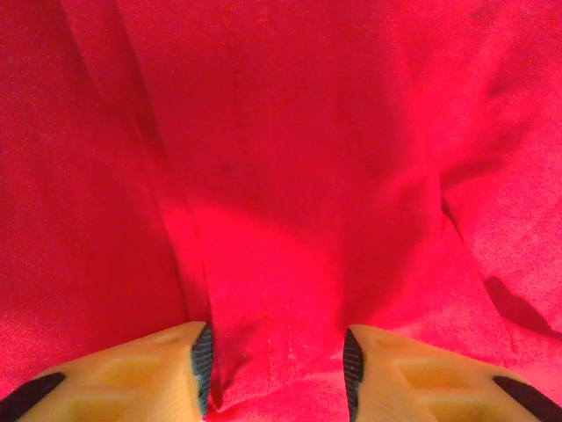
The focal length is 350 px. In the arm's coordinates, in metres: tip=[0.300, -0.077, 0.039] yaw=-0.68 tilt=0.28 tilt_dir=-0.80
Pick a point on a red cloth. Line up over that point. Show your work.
Red cloth: pixel (284, 171)
Going straight down, the gripper lands at: (278, 340)
Error right in the image ≈ 0.003 m
Error up in the image ≈ 0.046 m
Image right, in the arm's axes = (cos(yaw), sin(yaw)) = (cos(-0.68), sin(-0.68)) = (0.778, -0.629)
Image up, in the arm's axes = (-sin(yaw), cos(yaw)) = (0.629, 0.778)
Move = error right * image right + error up * image up = 0.003 * (0.778, -0.629) + 0.046 * (0.629, 0.778) = (0.031, 0.034) m
Target = tip + move = (0.300, -0.077) + (0.031, 0.034) = (0.331, -0.043) m
Distance to move = sqrt(0.031^2 + 0.034^2) = 0.046 m
Lined up already (within 0.02 m)? 0.046 >= 0.02, so no
